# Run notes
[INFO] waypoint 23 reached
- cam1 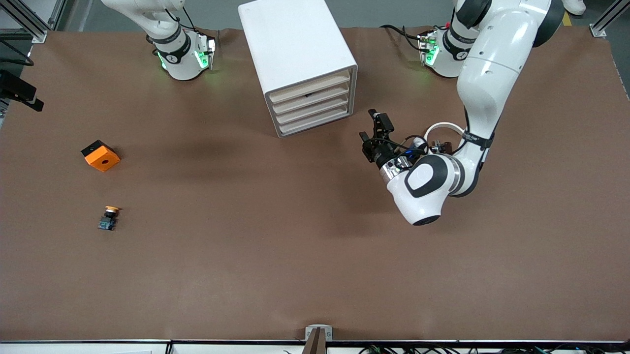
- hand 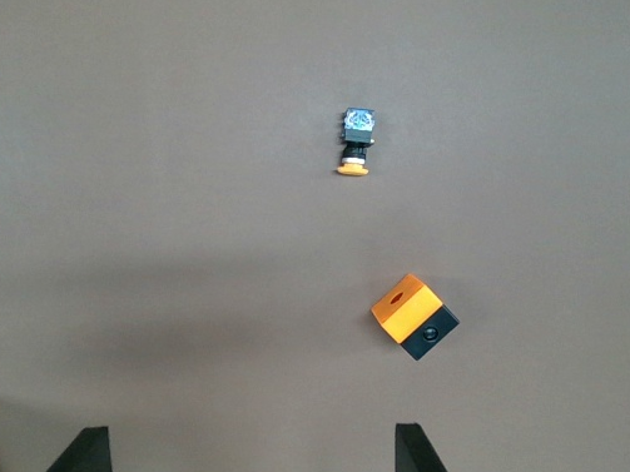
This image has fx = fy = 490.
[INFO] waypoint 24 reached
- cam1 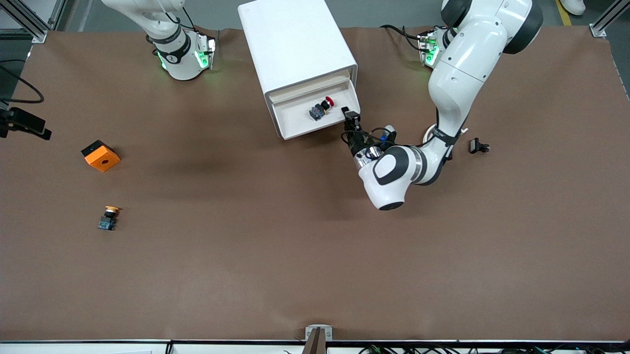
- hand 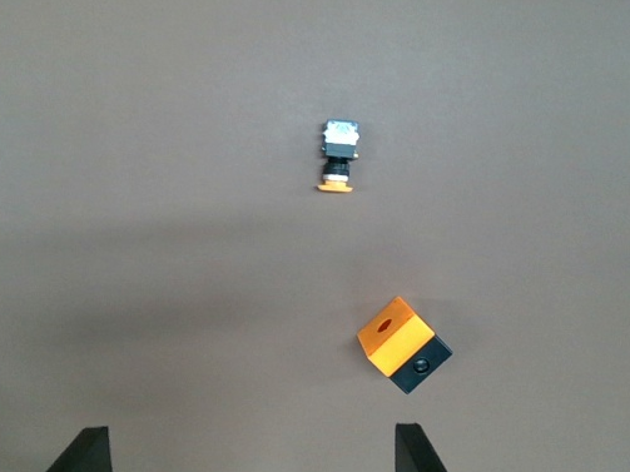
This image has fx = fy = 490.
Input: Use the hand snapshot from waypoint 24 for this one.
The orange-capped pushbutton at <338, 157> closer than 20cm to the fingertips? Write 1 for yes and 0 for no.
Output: 0
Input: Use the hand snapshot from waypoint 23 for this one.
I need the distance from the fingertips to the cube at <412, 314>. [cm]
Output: 44.1cm
